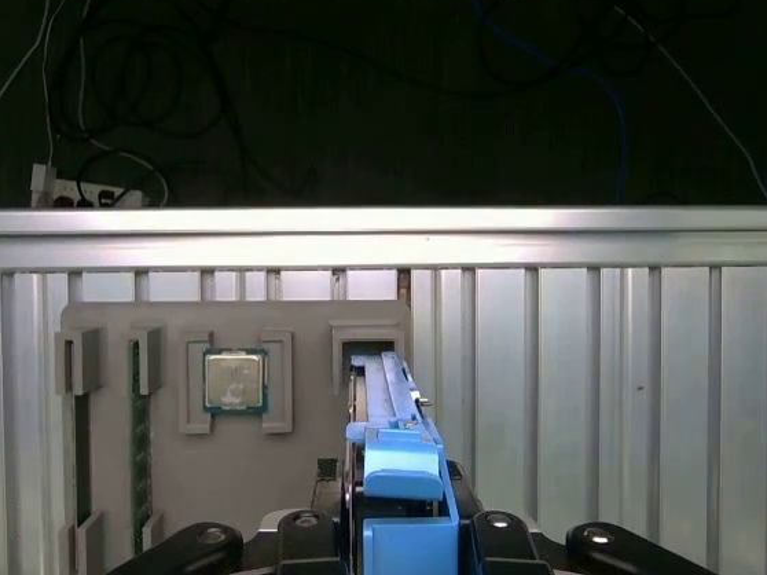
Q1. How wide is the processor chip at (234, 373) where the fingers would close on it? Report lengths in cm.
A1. 3.5 centimetres

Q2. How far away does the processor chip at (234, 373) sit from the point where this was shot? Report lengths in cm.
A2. 31.1 centimetres

